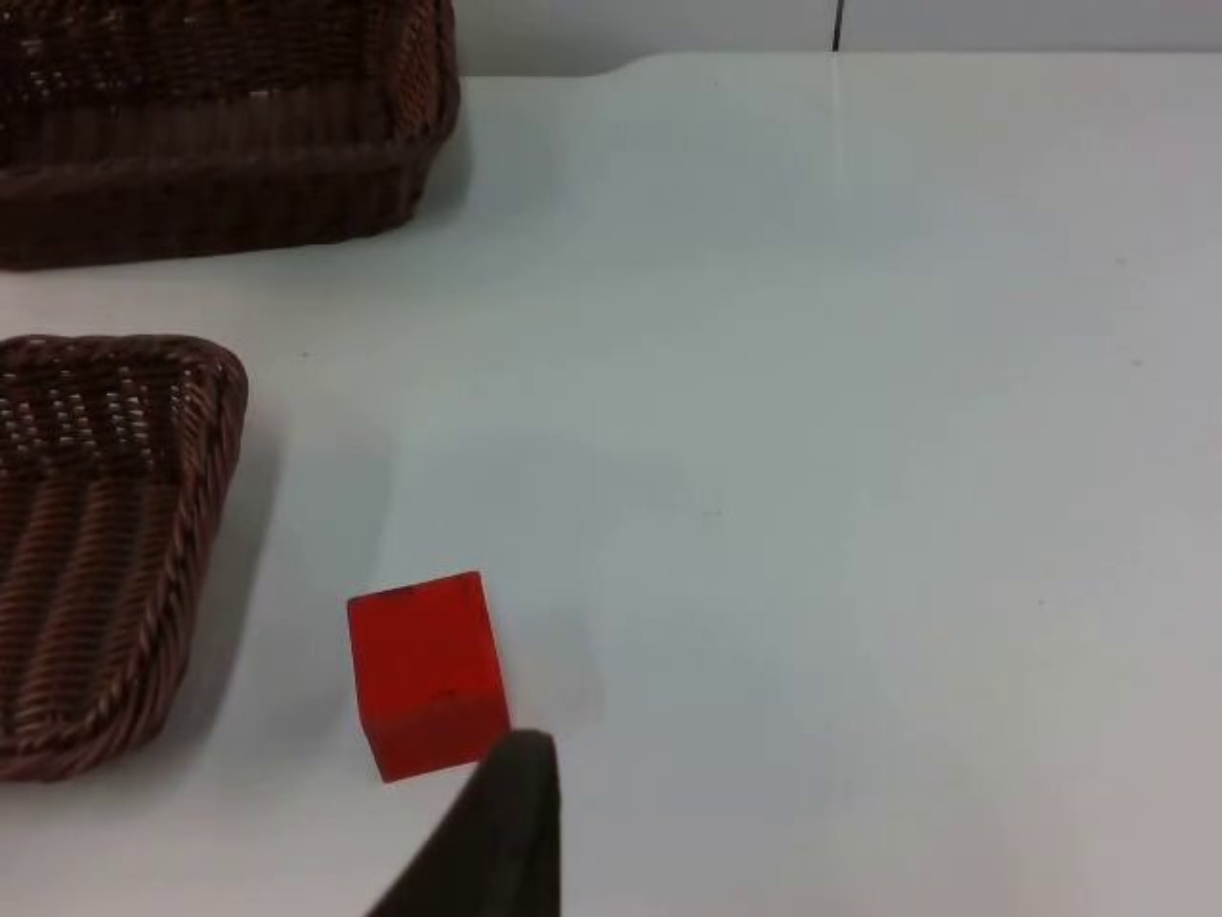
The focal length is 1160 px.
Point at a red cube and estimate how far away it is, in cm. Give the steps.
Position in the image: (430, 692)
Edge pixels: (407, 588), (446, 767)
Span in pixels = sqrt((446 - 407)^2 + (767 - 588)^2) = 183 px
Physical span ≈ 6.6 cm
Distance from the camera = focal length * physical span / span in pixels = 1160 * 6.6 / 183 = 41.8 cm
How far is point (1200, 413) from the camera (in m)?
0.52
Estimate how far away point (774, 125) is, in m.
0.68
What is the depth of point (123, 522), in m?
0.49
